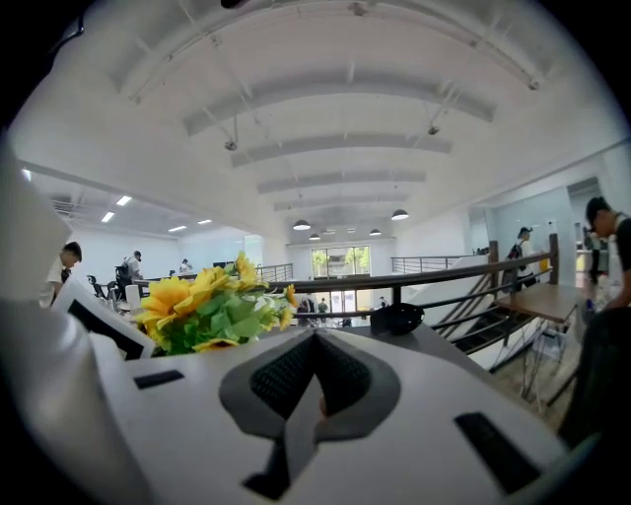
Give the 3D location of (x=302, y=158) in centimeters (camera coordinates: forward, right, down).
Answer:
(308.7, -35.0, -222.6)

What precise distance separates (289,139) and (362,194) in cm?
296.0

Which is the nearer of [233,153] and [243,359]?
[243,359]

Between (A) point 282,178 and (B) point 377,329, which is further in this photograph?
(A) point 282,178

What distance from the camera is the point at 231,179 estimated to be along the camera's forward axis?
3069mm

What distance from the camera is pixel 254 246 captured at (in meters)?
5.160

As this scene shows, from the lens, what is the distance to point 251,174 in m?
3.355

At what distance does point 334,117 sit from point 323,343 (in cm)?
324.3

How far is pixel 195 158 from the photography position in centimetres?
204.8

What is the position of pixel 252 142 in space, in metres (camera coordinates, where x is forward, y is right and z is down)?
(2.424, -1.284, -2.234)

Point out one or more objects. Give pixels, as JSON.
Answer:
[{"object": "sunflowers", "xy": [211, 306]}]

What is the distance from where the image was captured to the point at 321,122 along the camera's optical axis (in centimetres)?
221.7

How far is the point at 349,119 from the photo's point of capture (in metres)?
2.164

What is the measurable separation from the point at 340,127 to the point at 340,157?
0.793 meters

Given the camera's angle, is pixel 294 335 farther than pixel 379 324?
No

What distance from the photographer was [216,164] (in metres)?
2.551

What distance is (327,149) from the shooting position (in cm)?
278.2

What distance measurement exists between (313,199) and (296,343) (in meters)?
5.140
